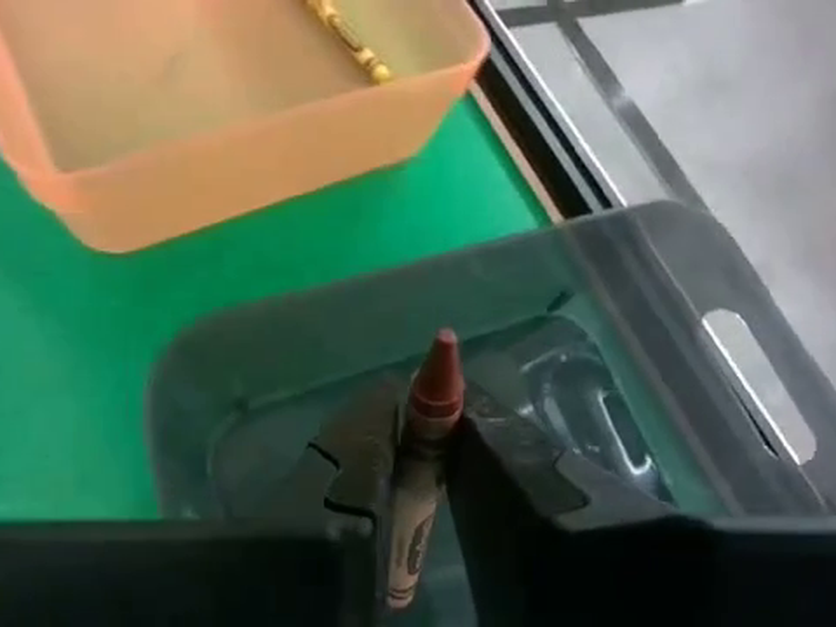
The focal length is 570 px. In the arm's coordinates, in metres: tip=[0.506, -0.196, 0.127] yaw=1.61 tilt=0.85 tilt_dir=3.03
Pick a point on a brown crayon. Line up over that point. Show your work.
Brown crayon: pixel (431, 392)
Where the gripper would land: (431, 404)
Gap right in the image ≈ -0.005 m
Gap up in the image ≈ -0.006 m, after correcting for the viewing angle (in raw pixels, the point is above the landing spot)
Image right, in the arm's axes = (cos(yaw), sin(yaw)) = (cos(1.61), sin(1.61)) = (-0.039, 0.999)
Image up, in the arm's axes = (-sin(yaw), cos(yaw)) = (-0.999, -0.039)
Move = gap right · image right + gap up · image up = -0.005 · (-0.039, 0.999) + (-0.006) · (-0.999, -0.039) = (0.006, -0.005) m
Goal = tip + move = (0.506, -0.196) + (0.006, -0.005) = (0.512, -0.201) m
Distance to move = √(0.006² + (-0.005)²) = 0.008 m
Lined up before the move (within 0.02 m)? 0.008 < 0.02, so yes
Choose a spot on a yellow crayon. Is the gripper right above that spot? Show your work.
Yellow crayon: pixel (343, 35)
Where the gripper would land: (431, 404)
Gap right in the image ≈ -0.011 m
Gap up in the image ≈ 0.230 m
Image right, in the arm's axes = (cos(yaw), sin(yaw)) = (cos(1.61), sin(1.61)) = (-0.039, 0.999)
Image up, in the arm's axes = (-sin(yaw), cos(yaw)) = (-0.999, -0.039)
Move = gap right · image right + gap up · image up = -0.011 · (-0.039, 0.999) + 0.230 · (-0.999, -0.039) = (-0.229, -0.020) m
Goal = tip + move = (0.506, -0.196) + (-0.229, -0.020) = (0.277, -0.216) m
Distance to move = √((-0.229)² + (-0.020)²) = 0.230 m
Lined up (within 0.02 m)? 0.230 ≥ 0.02, so no
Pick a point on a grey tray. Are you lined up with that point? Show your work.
Grey tray: pixel (659, 349)
Where the gripper would land: (431, 404)
Gap right in the image ≈ 0.123 m
Gap up in the image ≈ 0.058 m
Image right, in the arm's axes = (cos(yaw), sin(yaw)) = (cos(1.61), sin(1.61)) = (-0.039, 0.999)
Image up, in the arm's axes = (-sin(yaw), cos(yaw)) = (-0.999, -0.039)
Move = gap right · image right + gap up · image up = 0.123 · (-0.039, 0.999) + 0.058 · (-0.999, -0.039) = (-0.063, 0.121) m
Goal = tip + move = (0.506, -0.196) + (-0.063, 0.121) = (0.443, -0.075) m
Distance to move = √((-0.063)² + 0.121²) = 0.136 m
Lined up (within 0.02 m)? 0.136 ≥ 0.02, so no
